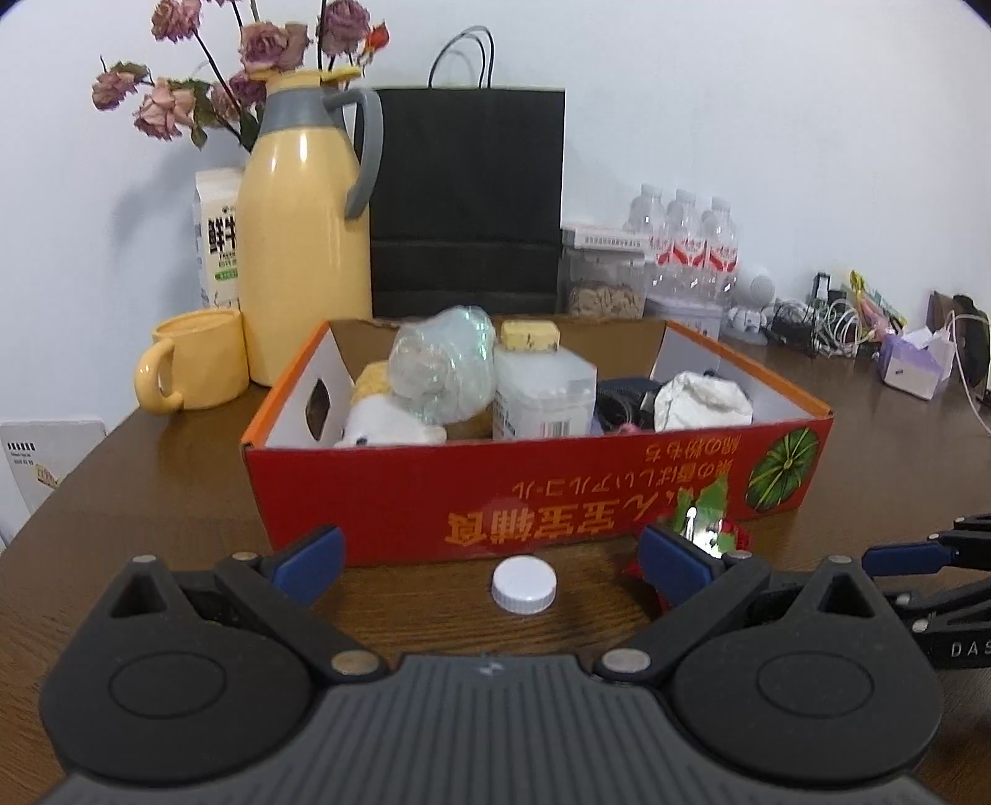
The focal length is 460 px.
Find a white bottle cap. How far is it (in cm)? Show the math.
Position in the image: (524, 584)
Edge pixels: (490, 585), (557, 585)
Span in the image = 557 - 490 = 67 px
Real span ~ 3.0 cm
Depth = focal length * real span / span in the image = 460 * 3.0 / 67 = 20.6 cm
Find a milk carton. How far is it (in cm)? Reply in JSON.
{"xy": [217, 242], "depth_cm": 42.7}
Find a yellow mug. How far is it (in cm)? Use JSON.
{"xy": [192, 369], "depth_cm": 36.0}
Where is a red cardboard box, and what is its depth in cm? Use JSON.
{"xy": [434, 496], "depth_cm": 20.1}
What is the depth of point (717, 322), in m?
0.593
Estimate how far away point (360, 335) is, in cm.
39.1
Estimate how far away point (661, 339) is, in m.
0.443
